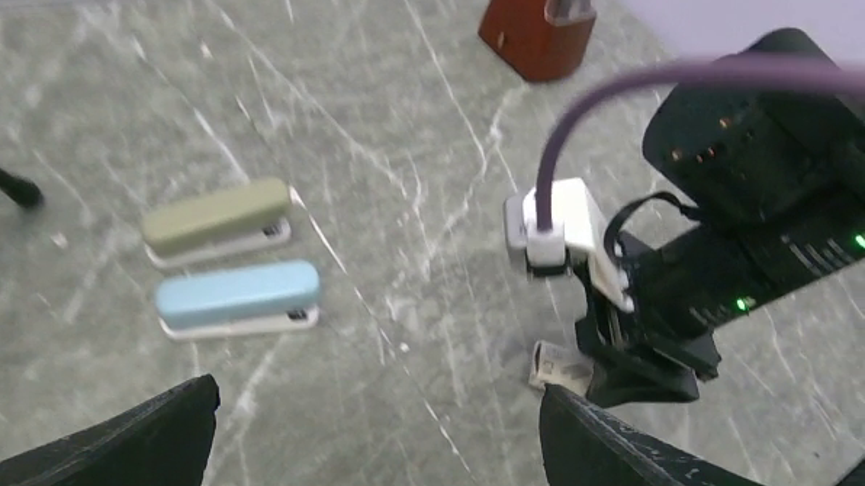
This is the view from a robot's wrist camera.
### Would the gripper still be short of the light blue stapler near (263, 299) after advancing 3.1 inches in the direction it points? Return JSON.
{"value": true}

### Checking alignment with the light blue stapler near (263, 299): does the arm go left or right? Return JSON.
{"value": "left"}

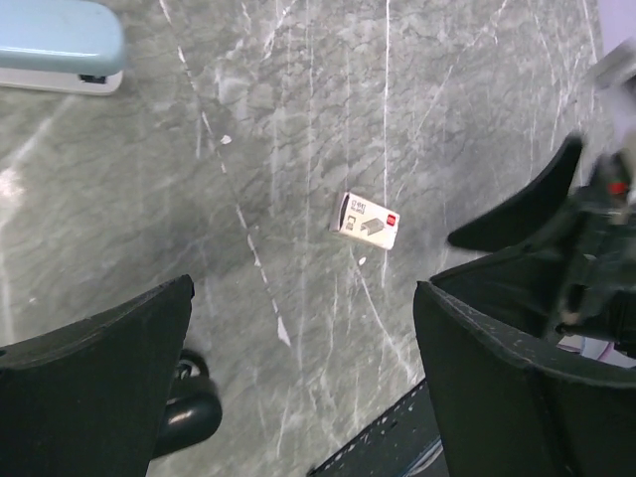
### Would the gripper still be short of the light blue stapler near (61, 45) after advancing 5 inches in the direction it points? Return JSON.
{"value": false}

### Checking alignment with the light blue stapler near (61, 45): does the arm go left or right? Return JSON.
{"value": "left"}

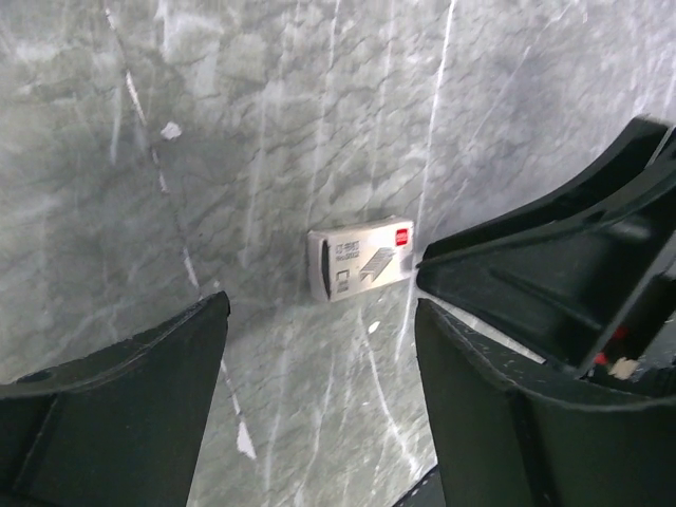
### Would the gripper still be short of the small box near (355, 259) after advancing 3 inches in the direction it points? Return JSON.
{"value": false}

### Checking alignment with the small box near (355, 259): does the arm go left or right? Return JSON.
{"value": "right"}

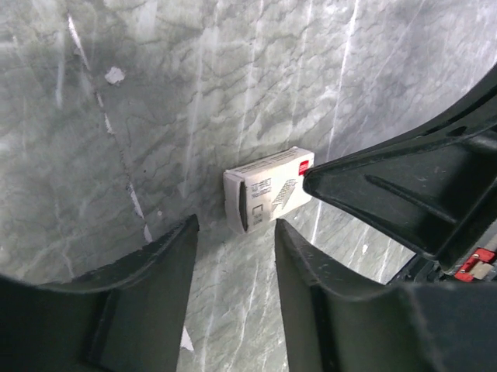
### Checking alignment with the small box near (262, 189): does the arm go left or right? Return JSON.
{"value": "right"}

